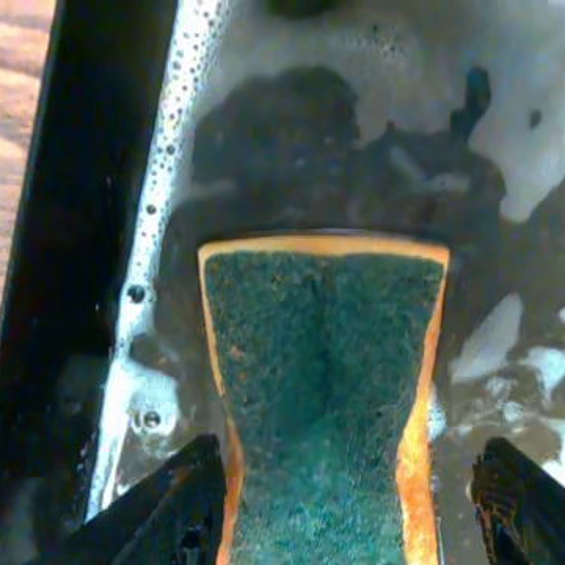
> Gripper-to-sponge @ <320, 298> alignment offset, please. I need it in metres. Just the number. Positive means right and down.
(-0.005, -0.025)
